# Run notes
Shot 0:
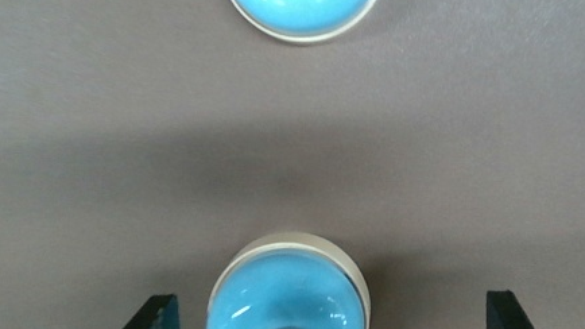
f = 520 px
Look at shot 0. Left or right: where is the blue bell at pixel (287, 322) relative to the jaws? Left.
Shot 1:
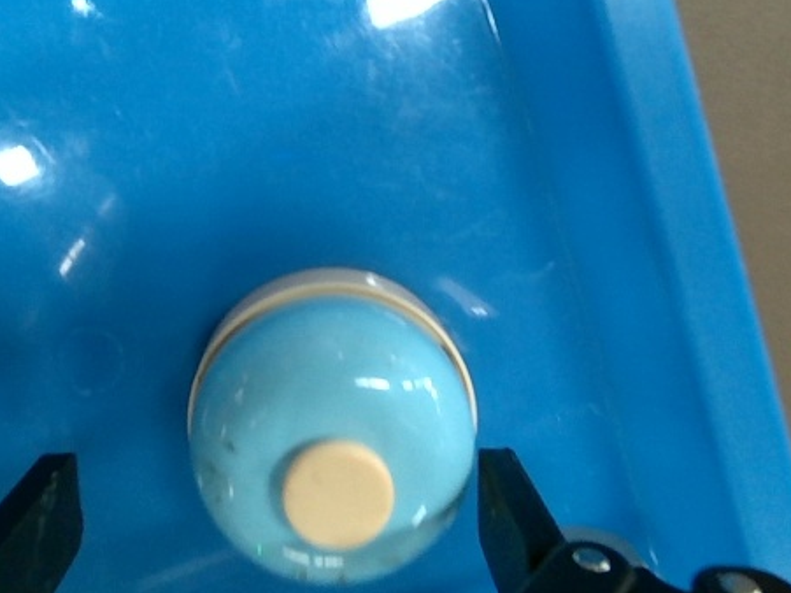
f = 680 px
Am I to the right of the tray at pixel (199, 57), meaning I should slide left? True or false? True.
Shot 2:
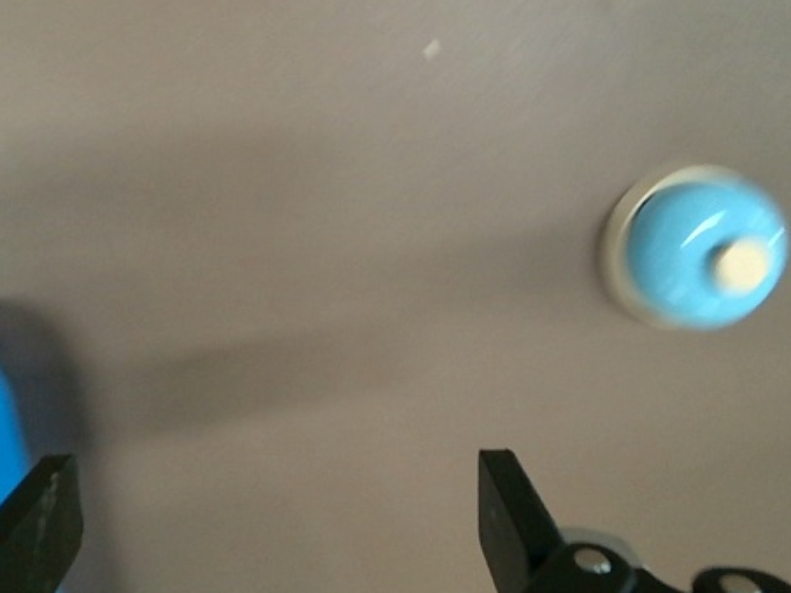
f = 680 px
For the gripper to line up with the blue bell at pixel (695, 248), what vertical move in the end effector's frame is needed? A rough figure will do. 0.04 metres up.
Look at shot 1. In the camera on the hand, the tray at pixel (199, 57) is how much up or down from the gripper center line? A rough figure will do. 0.10 metres up.
